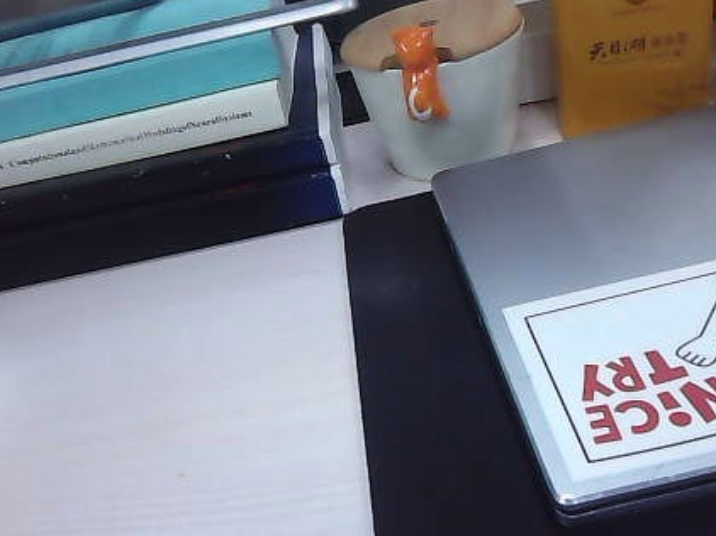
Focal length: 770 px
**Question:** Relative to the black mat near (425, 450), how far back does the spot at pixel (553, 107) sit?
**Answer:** 0.230 meters.

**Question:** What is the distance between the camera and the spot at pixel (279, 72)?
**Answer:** 0.440 meters.

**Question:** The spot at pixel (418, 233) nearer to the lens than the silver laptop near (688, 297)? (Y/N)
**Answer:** N.

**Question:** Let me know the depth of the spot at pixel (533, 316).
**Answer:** 0.296 meters.

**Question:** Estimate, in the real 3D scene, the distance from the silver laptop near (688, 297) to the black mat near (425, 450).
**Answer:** 0.113 meters.

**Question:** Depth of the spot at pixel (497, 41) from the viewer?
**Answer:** 0.417 meters.

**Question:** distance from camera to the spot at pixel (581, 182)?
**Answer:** 0.368 meters.

